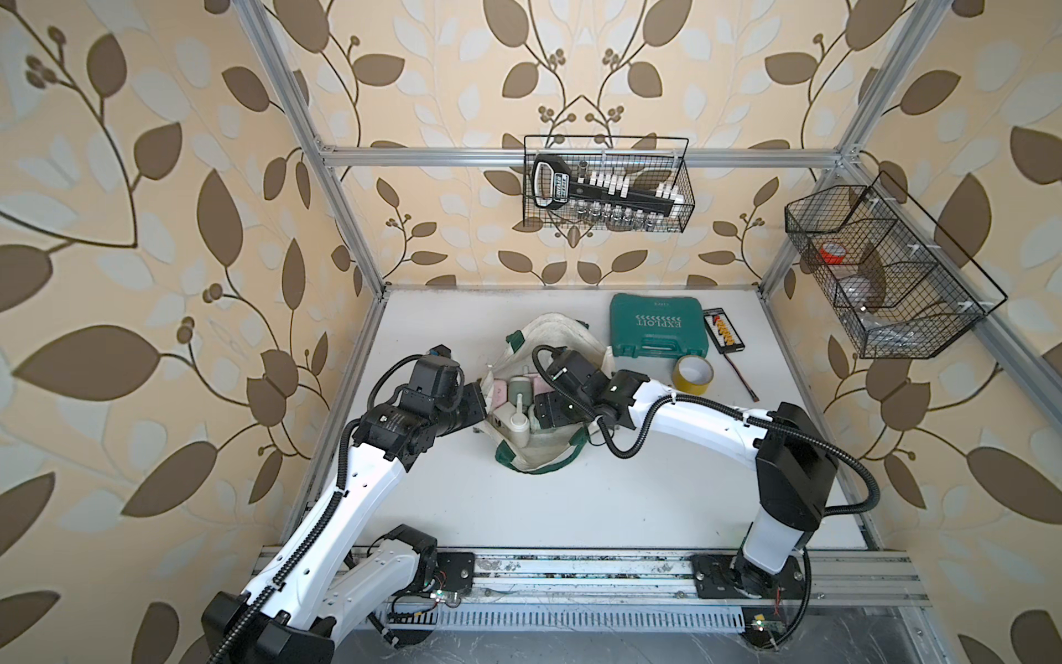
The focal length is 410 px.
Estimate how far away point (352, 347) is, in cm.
114.5
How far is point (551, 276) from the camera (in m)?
1.227
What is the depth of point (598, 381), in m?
0.661
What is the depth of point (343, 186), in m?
1.009
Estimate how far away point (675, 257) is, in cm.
116.8
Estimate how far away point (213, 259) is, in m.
0.669
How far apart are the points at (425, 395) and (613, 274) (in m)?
0.797
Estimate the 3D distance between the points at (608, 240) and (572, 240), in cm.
10.0
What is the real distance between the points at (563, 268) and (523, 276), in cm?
12.3
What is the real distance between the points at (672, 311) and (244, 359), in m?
0.964
